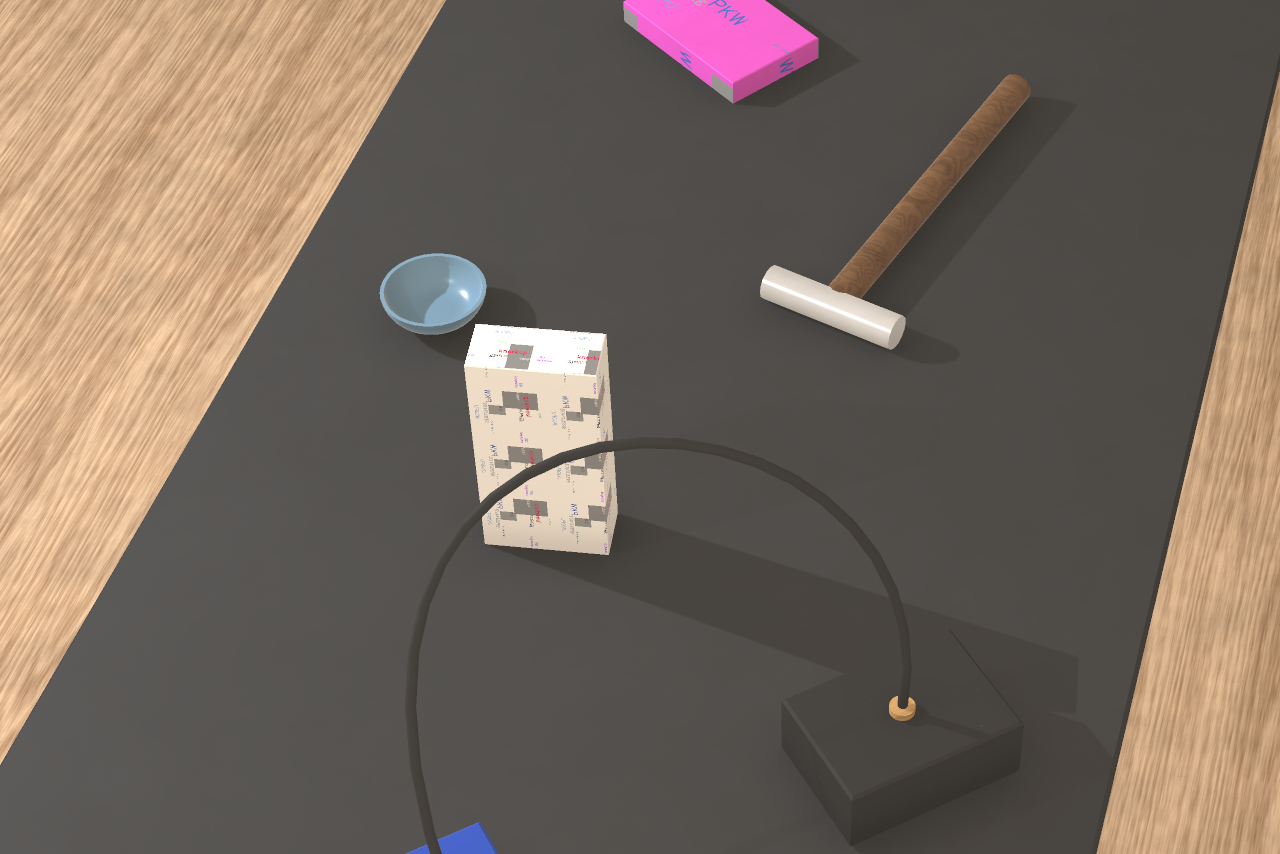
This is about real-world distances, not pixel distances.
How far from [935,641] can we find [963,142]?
1.749ft

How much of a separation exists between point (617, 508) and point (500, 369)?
18.6cm

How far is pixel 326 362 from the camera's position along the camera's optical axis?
6.677 ft

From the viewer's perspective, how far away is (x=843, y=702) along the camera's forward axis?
1.73 m

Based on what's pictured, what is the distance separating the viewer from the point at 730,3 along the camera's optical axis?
228.7 cm

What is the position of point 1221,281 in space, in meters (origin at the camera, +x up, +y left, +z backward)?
(0.110, -0.440, -2.060)

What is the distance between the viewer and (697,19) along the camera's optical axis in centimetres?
227.3

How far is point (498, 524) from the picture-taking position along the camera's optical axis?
188.4cm

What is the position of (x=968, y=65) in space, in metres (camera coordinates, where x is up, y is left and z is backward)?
(0.299, -0.272, -2.253)

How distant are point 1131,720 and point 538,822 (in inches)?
51.34

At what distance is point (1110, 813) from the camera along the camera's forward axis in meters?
2.81

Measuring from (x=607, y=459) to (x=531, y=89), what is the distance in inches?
20.10

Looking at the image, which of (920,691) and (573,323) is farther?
(573,323)

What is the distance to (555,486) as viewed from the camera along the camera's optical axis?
6.060 feet

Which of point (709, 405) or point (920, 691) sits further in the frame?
point (709, 405)

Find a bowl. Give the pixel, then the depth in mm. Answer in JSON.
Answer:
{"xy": [433, 293], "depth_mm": 2078}

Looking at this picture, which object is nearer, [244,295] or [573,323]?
[573,323]

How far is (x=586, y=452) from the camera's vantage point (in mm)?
1563
